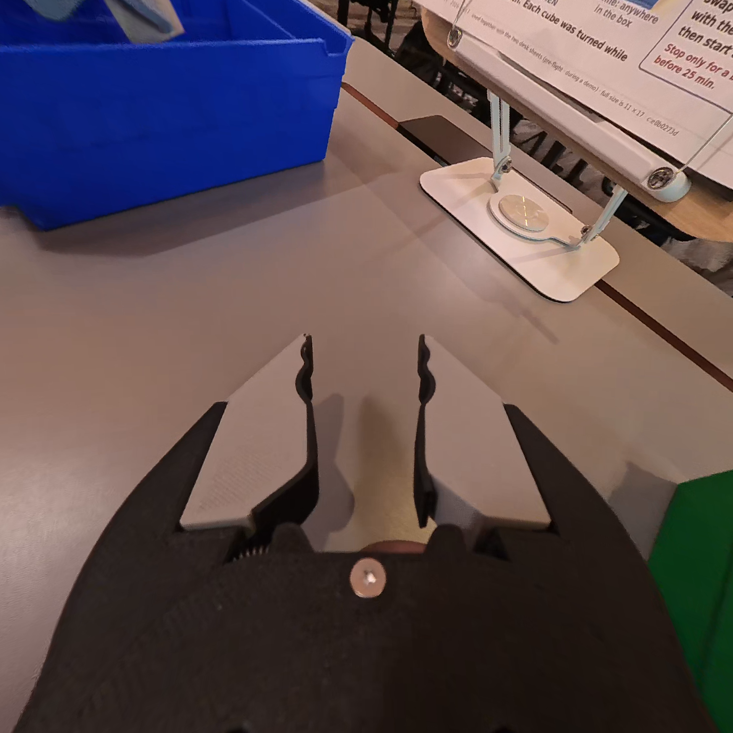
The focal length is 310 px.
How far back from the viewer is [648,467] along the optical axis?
236 millimetres

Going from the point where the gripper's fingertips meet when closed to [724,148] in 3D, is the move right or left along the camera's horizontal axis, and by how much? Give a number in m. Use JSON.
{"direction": "right", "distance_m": 0.207}

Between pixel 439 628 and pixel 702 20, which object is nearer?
pixel 439 628

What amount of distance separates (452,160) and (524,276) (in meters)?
0.217

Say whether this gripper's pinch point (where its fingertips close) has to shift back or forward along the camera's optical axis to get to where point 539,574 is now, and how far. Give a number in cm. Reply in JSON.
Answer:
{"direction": "back", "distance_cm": 9.9}

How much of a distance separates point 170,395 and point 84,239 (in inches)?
5.90

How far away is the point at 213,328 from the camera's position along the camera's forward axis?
0.216 meters

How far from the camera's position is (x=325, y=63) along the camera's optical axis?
0.857 ft

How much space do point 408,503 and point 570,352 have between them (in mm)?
210

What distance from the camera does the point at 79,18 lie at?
281 millimetres

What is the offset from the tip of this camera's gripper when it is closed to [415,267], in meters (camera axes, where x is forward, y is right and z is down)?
(0.140, 0.047, -0.080)

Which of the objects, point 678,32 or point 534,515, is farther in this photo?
point 678,32

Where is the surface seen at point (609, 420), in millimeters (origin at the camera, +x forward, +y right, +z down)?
(250, 198, 44)

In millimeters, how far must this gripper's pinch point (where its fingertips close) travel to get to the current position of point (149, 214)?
235

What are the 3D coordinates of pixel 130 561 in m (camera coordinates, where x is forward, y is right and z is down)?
(0.055, -0.042, 0.035)

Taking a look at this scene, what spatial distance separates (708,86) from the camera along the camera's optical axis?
6.92 inches

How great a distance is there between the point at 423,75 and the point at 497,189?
2.667 m

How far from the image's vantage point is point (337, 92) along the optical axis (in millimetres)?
291

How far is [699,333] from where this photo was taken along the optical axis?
337 mm

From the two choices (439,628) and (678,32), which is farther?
(678,32)

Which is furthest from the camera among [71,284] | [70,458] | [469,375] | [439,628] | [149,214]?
[149,214]

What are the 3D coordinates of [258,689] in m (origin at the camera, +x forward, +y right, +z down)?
(0.039, -0.014, 0.041)

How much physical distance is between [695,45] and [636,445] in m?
0.256

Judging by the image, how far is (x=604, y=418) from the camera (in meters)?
0.250

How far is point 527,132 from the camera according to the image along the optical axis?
2.484 meters

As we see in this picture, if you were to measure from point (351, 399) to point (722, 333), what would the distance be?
0.435 meters

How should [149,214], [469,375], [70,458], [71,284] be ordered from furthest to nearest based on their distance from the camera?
[149,214]
[71,284]
[70,458]
[469,375]
